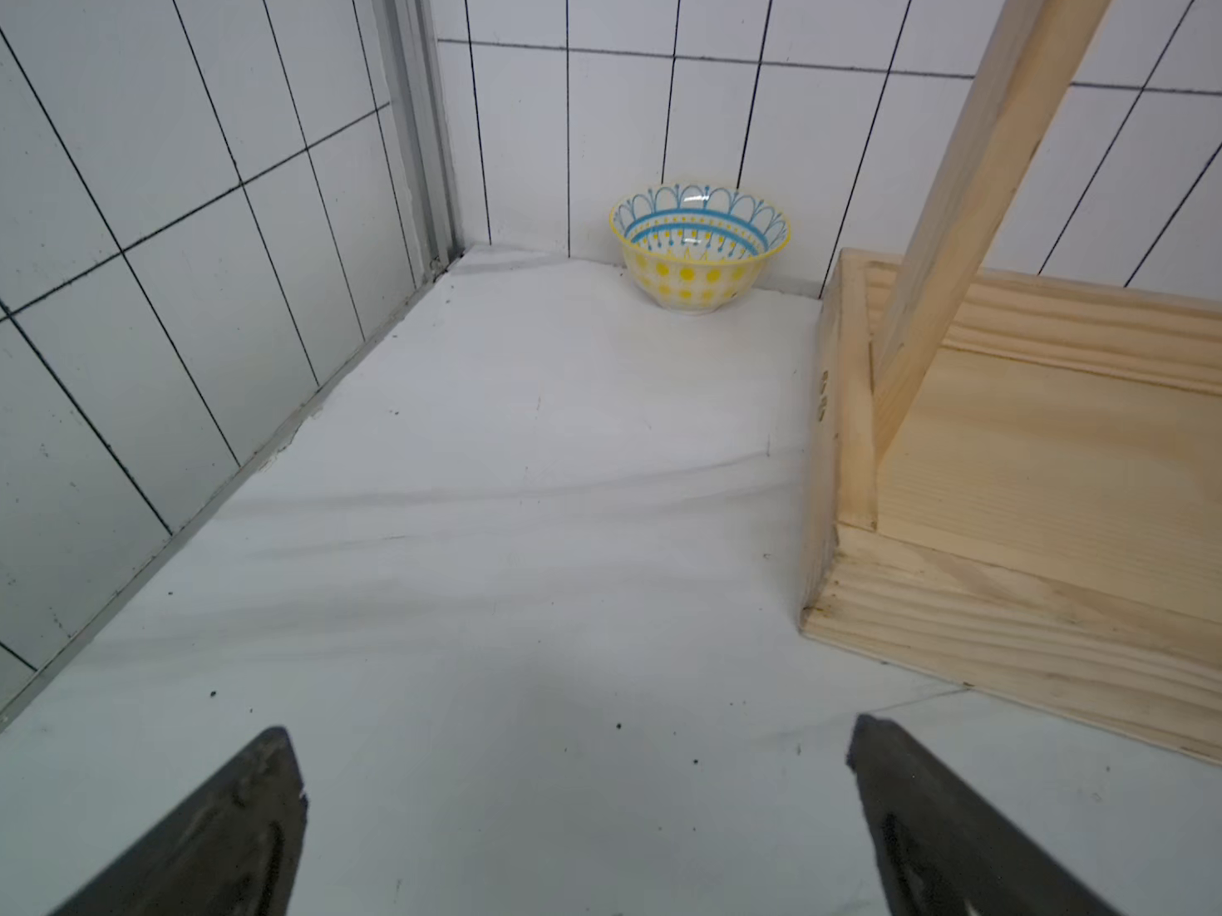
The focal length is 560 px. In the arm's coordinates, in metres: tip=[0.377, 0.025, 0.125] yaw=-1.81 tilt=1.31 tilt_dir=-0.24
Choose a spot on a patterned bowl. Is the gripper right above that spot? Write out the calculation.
Patterned bowl: pixel (701, 237)
Spot straight below the gripper: (557, 901)
Error right in the picture ≈ 0.098 m
Error up in the picture ≈ 0.341 m
Picture right, in the arm's axes = (cos(yaw), sin(yaw)) = (cos(-1.81), sin(-1.81)) = (-0.237, -0.972)
Picture up, in the arm's axes = (-sin(yaw), cos(yaw)) = (0.972, -0.237)
Move = error right · picture right + error up · picture up = 0.098 · (-0.237, -0.972) + 0.341 · (0.972, -0.237) = (0.308, -0.176) m
Goal = tip + move = (0.377, 0.025) + (0.308, -0.176) = (0.685, -0.151) m
Length of the move = √(0.308² + (-0.176)²) = 0.355 m
Lined up (within 0.02 m)? 0.355 ≥ 0.02, so no
